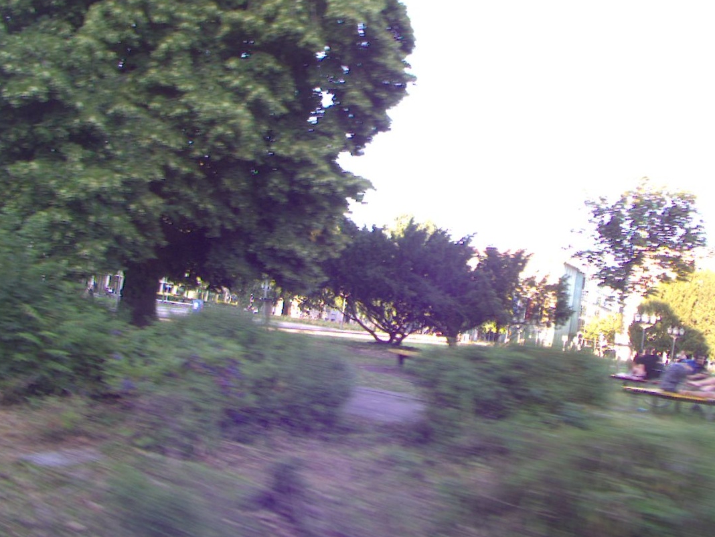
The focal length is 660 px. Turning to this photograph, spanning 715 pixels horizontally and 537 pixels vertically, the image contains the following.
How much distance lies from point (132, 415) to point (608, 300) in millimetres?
19392

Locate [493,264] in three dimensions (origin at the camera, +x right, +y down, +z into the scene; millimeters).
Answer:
(5528, -140, 26722)

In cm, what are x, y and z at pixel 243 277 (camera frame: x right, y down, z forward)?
(-226, 19, 1332)

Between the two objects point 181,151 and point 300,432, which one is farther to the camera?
point 181,151

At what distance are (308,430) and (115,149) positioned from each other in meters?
6.38

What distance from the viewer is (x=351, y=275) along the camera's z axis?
24597 mm

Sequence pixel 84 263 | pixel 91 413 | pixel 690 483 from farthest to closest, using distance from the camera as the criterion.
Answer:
pixel 84 263, pixel 91 413, pixel 690 483

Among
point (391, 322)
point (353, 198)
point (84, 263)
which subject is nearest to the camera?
point (84, 263)

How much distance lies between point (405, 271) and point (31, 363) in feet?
59.2

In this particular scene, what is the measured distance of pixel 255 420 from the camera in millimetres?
6299

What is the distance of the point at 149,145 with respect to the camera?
36.5 feet

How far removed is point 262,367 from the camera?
6.77 meters

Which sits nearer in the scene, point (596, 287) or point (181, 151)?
point (181, 151)

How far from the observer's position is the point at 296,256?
13257 millimetres

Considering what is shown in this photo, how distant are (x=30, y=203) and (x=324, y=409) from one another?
19.2ft

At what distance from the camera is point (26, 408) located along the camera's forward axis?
6.71 metres

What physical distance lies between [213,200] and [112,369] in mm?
5773

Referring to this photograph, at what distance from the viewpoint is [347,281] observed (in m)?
25.1

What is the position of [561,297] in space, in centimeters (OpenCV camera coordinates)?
(783, 109, 2499)

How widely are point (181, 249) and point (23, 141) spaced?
207 inches

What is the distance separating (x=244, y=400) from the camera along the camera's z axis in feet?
20.0

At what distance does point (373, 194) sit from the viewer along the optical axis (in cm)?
1314

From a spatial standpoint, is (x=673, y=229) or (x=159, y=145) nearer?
(x=159, y=145)
